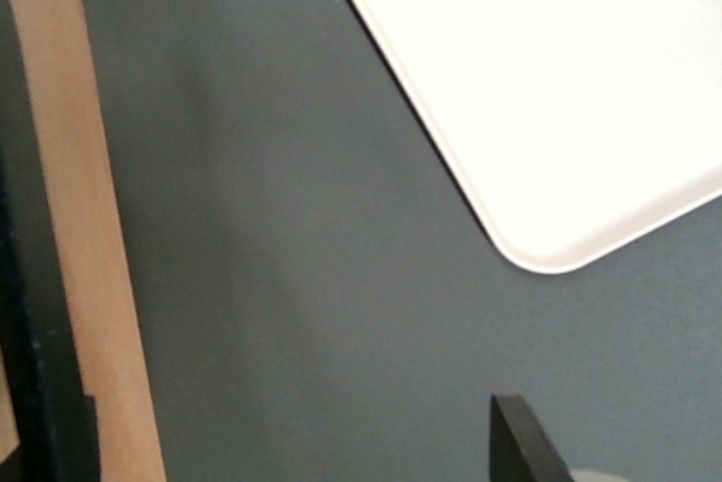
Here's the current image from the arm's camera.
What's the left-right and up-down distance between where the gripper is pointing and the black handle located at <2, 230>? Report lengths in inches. To face the black handle located at <2, 230> head-on, the hand should translate 1.7 inches to the left and 2.0 inches up.
